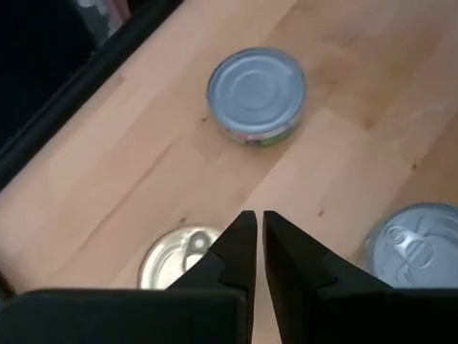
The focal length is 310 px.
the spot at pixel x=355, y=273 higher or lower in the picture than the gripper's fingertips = lower
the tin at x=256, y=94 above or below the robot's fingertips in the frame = above
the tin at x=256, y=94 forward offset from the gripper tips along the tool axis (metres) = 0.183
